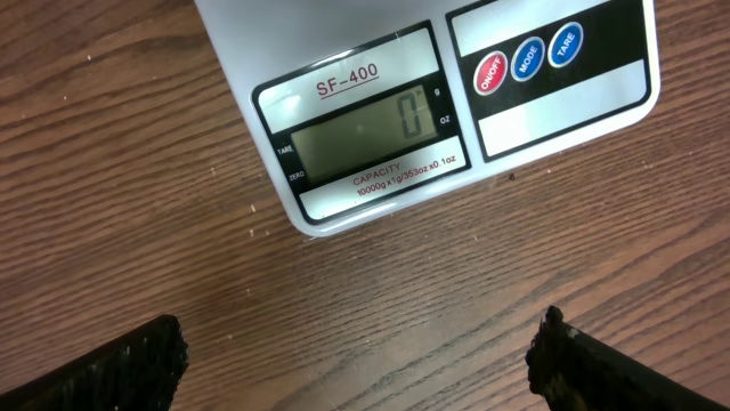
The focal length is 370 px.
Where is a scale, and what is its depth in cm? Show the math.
Position in the image: (376, 126)
Edge pixels: (244, 118), (641, 118)
Size in pixels = 641 - 244 = 397 px
Real size ~ 15.2 cm
Depth = focal length * real size / size in pixels = 370 * 15.2 / 397 = 14.2 cm
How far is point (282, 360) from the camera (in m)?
0.17
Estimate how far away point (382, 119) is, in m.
0.14
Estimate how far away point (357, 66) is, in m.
0.13
